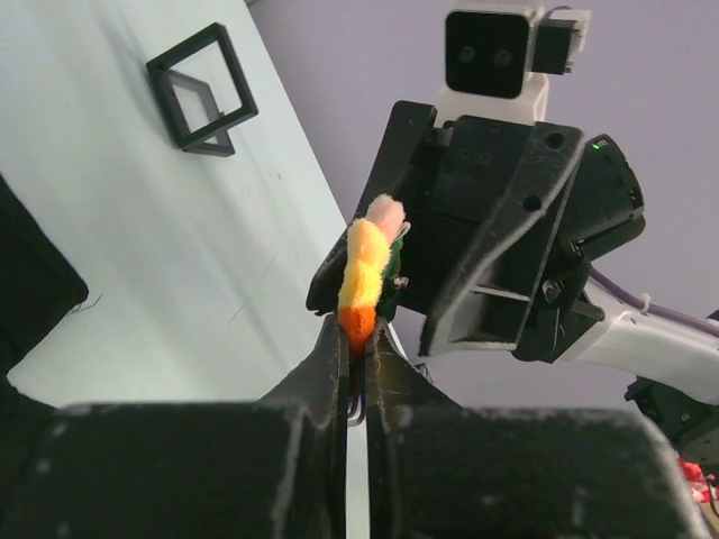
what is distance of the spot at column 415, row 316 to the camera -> Depth: 84 centimetres.
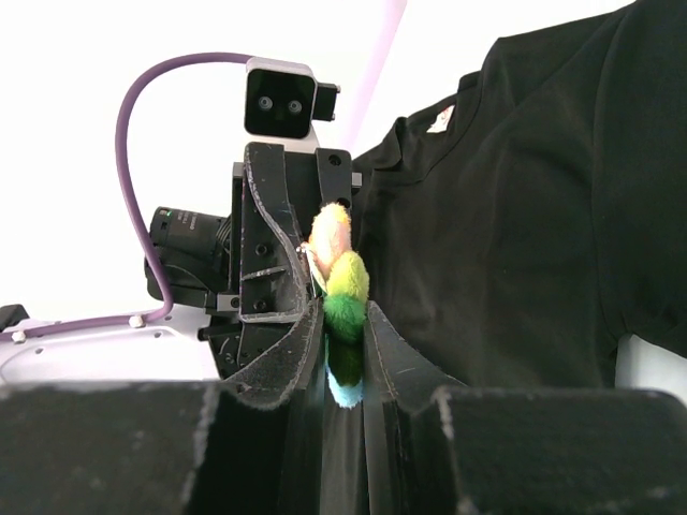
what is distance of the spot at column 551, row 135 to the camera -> Depth: 25 centimetres.
